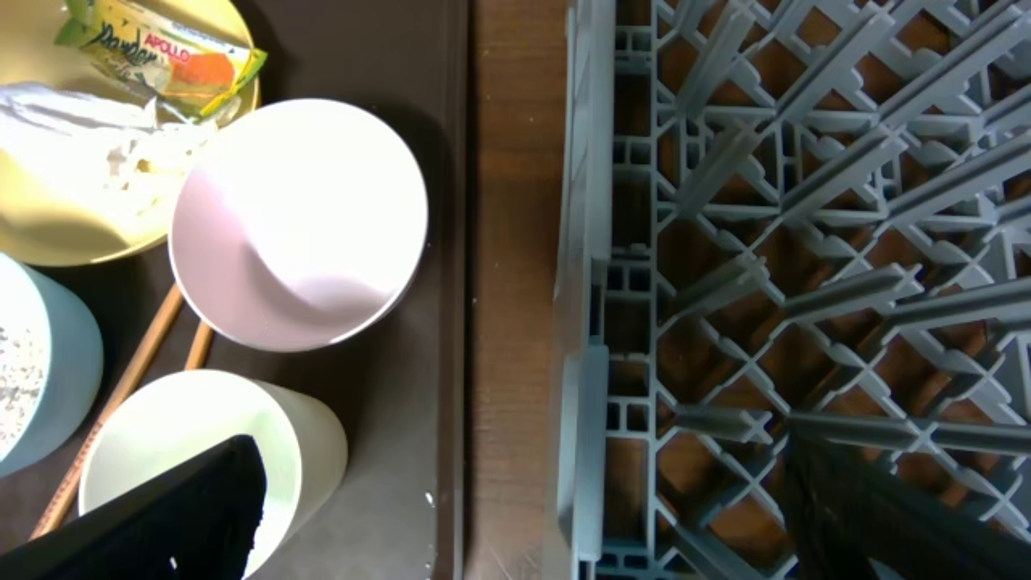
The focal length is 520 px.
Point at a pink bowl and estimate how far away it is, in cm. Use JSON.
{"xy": [298, 232], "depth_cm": 27.8}
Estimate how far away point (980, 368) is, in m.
0.24
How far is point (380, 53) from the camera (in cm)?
30.4
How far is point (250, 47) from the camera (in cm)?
28.6
